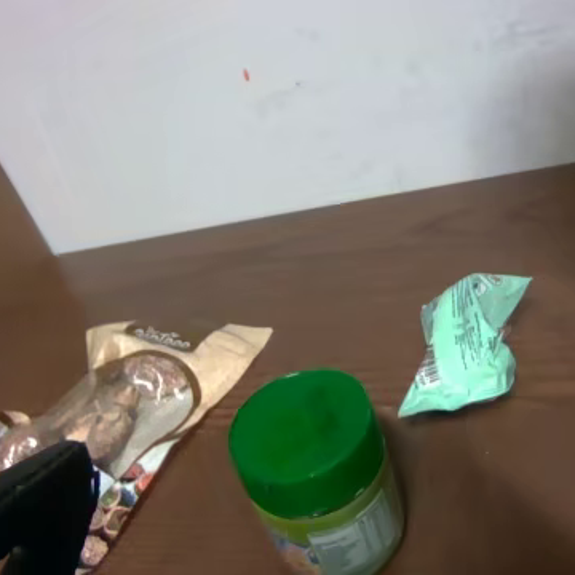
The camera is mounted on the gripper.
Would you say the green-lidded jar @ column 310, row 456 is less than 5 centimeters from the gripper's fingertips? No
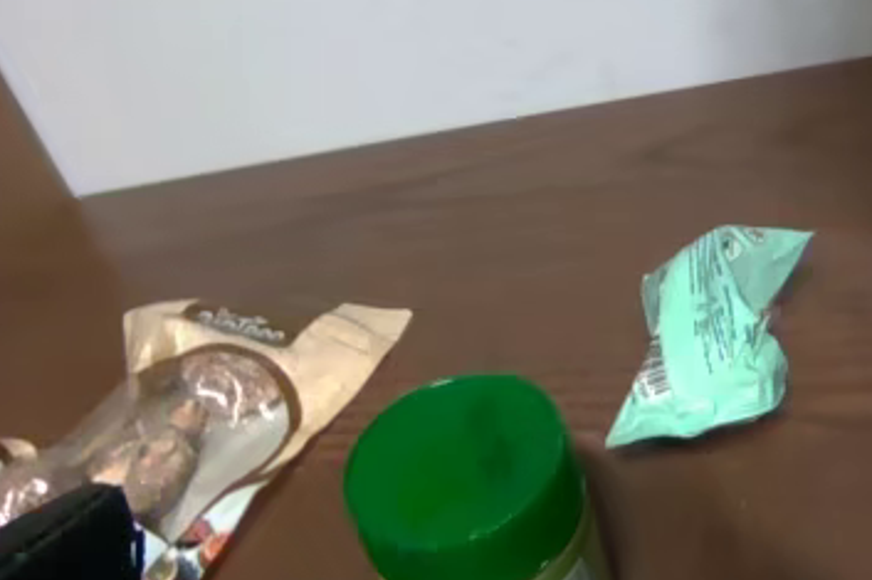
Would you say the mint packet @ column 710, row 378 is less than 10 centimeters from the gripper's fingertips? No
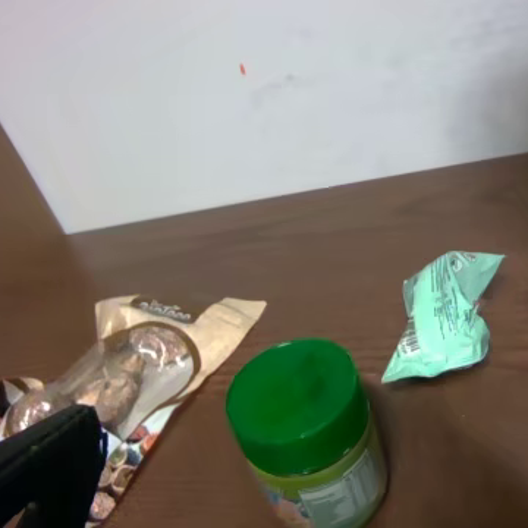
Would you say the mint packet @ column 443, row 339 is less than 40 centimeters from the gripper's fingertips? Yes
